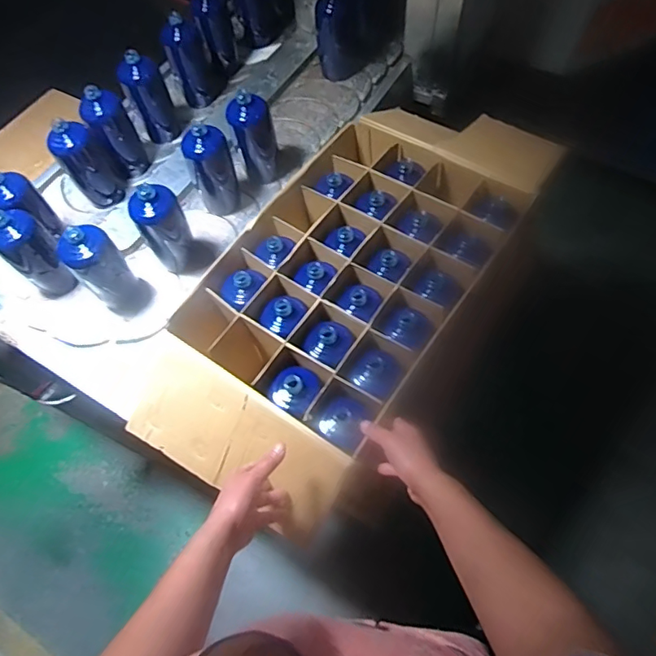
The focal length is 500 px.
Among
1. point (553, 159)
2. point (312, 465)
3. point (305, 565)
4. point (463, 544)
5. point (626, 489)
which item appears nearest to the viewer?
point (463, 544)

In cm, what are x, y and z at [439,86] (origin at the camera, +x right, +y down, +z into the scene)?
(26.5, -57.2, 118.9)

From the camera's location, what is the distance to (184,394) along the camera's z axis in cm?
76.4

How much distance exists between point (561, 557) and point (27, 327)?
1630 millimetres

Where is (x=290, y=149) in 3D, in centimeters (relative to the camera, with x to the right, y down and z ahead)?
(-8.2, -38.8, 109.0)

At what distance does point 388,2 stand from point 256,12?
0.317 m

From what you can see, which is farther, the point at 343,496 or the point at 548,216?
the point at 548,216

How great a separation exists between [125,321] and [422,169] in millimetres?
600

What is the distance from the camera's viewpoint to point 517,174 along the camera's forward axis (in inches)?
33.75

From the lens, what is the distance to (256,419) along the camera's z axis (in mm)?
727

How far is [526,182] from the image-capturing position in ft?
2.785

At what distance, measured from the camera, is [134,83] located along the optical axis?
1.004 metres

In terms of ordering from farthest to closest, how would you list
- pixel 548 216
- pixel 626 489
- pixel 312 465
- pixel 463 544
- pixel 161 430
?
pixel 548 216
pixel 626 489
pixel 161 430
pixel 312 465
pixel 463 544

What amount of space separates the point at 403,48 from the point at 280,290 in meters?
0.737

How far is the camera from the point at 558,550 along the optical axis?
5.308 ft

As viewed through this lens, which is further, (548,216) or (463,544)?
(548,216)

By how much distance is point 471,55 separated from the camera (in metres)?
1.320

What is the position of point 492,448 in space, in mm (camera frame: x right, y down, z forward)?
(697, 508, 2120)

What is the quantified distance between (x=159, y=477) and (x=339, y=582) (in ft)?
1.868

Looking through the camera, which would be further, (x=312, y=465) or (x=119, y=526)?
(x=119, y=526)

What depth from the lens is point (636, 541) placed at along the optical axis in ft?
4.629

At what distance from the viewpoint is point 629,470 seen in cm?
156.5

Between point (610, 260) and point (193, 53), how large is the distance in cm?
157.2
